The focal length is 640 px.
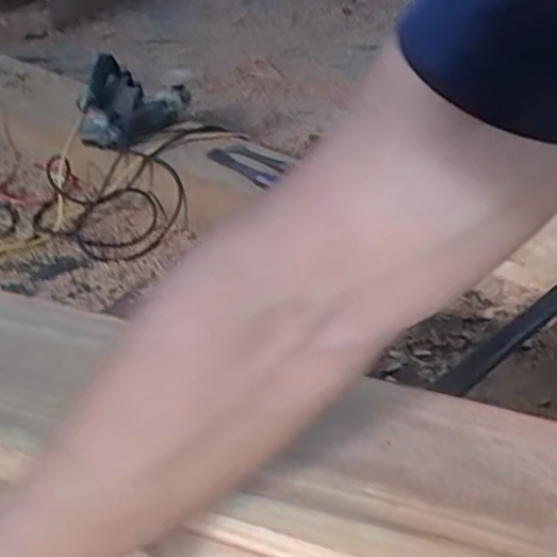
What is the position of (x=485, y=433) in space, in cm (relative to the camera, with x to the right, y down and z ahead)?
(16.8, 12.6, 52.7)

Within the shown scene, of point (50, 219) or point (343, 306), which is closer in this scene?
point (343, 306)

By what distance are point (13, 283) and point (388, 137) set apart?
1.274 meters

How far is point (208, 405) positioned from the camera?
255 millimetres

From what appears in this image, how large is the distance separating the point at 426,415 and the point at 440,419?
0.011 m

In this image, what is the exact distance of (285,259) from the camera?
0.777ft

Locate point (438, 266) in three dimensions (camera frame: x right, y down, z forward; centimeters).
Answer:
(5.4, -0.4, 21.7)

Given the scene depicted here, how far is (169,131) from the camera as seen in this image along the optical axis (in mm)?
1499

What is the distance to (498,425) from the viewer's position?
0.534 metres

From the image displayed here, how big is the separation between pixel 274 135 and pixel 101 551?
1.845 m

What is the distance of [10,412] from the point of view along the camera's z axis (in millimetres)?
532

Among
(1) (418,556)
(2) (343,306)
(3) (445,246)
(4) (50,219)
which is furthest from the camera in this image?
(4) (50,219)

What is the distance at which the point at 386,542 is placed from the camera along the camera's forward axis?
0.448 m

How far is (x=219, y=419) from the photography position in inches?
10.19

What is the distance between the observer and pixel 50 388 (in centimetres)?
55.1

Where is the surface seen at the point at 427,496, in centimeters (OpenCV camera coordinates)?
(10.9, 16.0, 47.7)

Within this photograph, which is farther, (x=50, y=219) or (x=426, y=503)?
(x=50, y=219)

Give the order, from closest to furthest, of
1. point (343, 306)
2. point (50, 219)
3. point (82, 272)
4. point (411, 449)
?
1. point (343, 306)
2. point (411, 449)
3. point (82, 272)
4. point (50, 219)

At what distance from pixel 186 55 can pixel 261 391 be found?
7.794ft

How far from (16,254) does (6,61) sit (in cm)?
70.4

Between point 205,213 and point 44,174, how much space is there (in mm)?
531

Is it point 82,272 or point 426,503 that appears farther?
point 82,272

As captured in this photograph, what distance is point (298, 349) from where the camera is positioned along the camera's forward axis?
0.253 m
